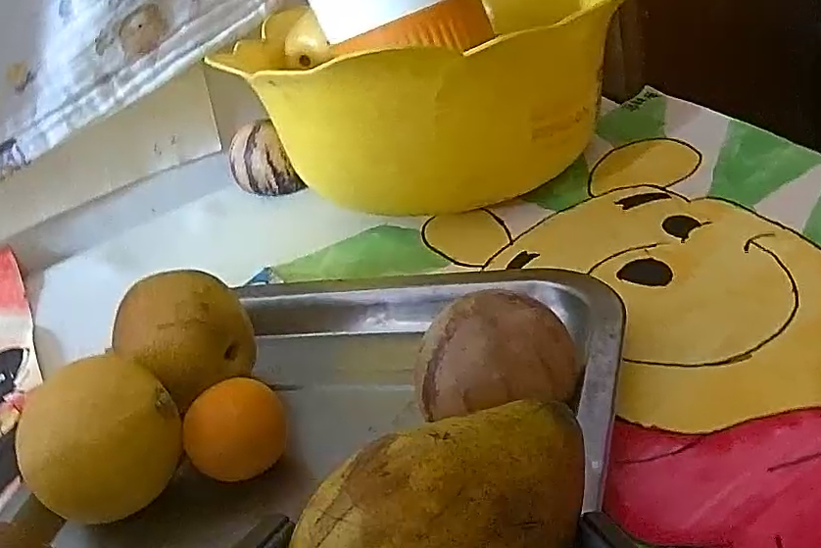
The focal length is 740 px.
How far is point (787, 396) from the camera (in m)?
0.221
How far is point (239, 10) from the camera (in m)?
0.399
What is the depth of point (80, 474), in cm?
20.7
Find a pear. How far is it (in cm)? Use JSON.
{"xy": [438, 546], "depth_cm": 11.4}
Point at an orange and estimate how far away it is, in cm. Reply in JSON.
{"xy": [234, 428], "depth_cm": 22.2}
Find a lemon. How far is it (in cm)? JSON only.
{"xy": [100, 438], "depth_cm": 20.6}
